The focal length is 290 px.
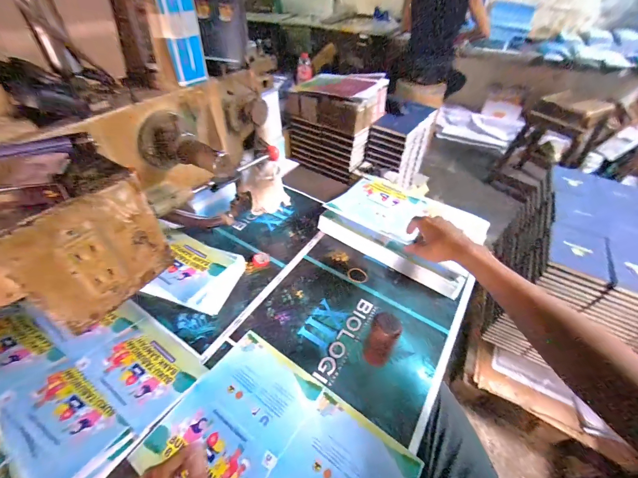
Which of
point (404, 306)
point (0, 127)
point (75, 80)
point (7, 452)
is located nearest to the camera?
point (0, 127)

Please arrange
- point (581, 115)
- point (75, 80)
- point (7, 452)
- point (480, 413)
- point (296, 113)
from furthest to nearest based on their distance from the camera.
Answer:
point (581, 115), point (296, 113), point (480, 413), point (7, 452), point (75, 80)

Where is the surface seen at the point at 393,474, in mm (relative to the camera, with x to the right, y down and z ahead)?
(92, 293, 365)

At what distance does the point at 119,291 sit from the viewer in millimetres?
309

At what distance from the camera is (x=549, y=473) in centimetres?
100.1

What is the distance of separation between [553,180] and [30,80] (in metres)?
1.62

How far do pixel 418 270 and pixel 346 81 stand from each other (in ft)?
4.81

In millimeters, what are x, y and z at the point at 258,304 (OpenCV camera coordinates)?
(-108, 118, 527)

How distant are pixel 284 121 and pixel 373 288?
4.834 feet

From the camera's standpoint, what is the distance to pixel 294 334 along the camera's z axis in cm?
49.4

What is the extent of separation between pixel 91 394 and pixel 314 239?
1.463ft

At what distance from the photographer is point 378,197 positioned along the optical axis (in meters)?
0.70

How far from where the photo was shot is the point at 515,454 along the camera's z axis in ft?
3.47

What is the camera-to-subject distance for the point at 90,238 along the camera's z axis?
26.2 cm

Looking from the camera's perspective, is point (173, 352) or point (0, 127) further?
point (173, 352)

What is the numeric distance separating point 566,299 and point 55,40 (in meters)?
1.27

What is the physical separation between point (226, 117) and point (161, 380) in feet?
1.33

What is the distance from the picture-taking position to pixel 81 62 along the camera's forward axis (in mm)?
318

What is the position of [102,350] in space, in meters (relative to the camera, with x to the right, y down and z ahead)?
(-0.325, 0.168, 0.440)

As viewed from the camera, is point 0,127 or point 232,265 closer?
point 0,127

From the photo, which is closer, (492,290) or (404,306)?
(492,290)

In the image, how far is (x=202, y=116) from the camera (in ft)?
1.37

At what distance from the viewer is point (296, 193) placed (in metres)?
0.77
